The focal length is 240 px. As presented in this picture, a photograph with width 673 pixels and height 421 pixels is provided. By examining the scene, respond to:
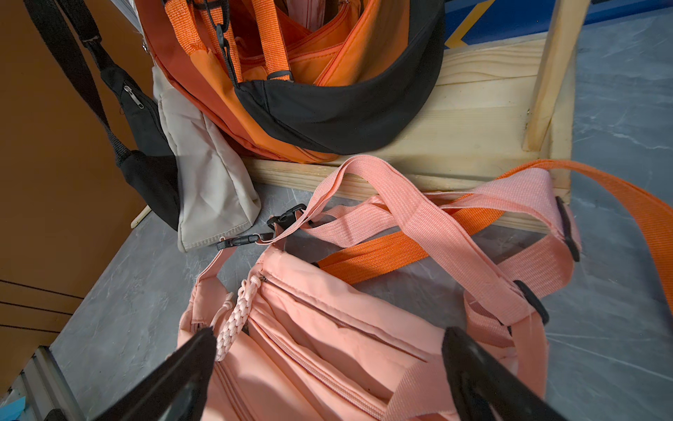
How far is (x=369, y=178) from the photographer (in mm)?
288

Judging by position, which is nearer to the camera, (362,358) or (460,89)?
(362,358)

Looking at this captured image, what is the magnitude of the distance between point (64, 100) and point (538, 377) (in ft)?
2.856

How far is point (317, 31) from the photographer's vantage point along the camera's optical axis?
0.324 metres

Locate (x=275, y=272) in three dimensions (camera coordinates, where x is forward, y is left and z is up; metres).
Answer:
(0.266, 0.061, -0.070)

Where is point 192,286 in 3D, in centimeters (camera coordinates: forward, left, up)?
(41.4, 24.1, -13.1)

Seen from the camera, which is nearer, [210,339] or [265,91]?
[210,339]

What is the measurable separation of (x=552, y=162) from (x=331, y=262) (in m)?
0.234

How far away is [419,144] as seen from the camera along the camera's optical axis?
1.164 ft

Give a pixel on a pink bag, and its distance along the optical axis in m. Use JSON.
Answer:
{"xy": [327, 364], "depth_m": 0.192}

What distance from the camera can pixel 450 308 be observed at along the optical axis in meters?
0.239

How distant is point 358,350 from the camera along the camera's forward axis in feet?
0.632

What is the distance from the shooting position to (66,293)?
55.3cm

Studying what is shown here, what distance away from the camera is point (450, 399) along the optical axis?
5.72 inches

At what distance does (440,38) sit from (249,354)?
0.383 meters

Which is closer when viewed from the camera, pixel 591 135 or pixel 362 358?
pixel 362 358

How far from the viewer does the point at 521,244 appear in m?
0.242

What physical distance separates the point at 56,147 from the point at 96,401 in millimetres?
488
